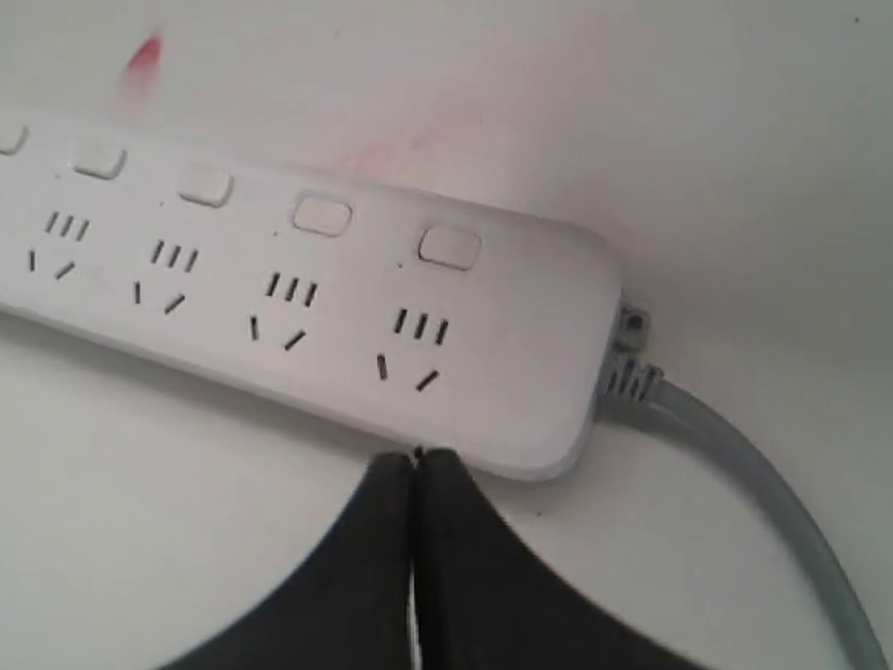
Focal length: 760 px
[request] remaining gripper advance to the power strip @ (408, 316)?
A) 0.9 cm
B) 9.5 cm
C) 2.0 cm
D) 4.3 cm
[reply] B
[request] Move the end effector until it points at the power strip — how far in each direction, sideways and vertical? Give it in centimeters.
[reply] Left by 0.2 cm, up by 0.4 cm.
